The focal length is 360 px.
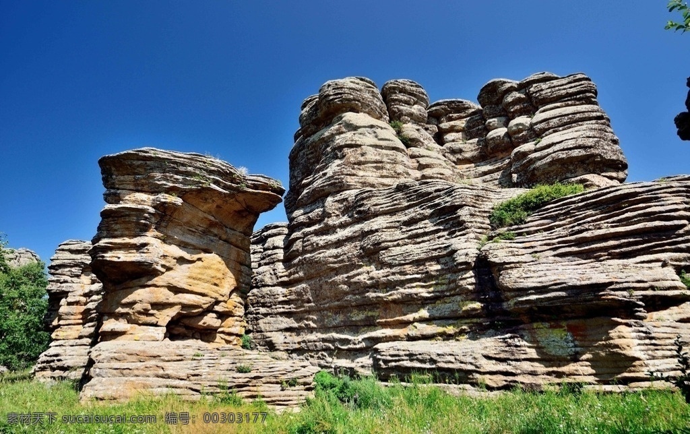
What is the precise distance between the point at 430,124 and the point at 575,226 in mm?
21000

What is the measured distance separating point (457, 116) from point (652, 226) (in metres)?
22.9

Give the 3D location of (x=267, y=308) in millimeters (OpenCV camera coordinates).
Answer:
(-4609, 5407, 21578)

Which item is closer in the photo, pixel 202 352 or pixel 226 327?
pixel 202 352

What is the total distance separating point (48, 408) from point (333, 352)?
35.5 feet

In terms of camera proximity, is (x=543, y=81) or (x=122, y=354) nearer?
(x=122, y=354)

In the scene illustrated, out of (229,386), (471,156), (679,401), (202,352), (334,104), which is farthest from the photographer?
(471,156)

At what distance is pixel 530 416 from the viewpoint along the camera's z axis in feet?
26.6

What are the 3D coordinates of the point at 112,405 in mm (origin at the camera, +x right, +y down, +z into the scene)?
(-7735, 6275, 12141)

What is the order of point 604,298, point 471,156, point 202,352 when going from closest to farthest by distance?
point 604,298 < point 202,352 < point 471,156

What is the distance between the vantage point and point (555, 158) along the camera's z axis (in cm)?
2144

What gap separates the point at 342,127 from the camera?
79.7 feet

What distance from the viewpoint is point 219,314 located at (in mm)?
20719

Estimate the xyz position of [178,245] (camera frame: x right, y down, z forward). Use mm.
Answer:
(-8968, 1540, 19594)

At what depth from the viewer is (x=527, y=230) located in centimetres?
1477

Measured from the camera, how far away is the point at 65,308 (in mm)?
25156

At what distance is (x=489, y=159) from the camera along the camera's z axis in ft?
96.5

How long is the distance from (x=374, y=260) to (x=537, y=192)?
7.94 metres

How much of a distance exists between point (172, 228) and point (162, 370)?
7.86 m

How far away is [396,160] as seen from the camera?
23.5m

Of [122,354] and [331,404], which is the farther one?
[122,354]

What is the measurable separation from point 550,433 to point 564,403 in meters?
2.75

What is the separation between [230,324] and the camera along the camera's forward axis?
21.2m
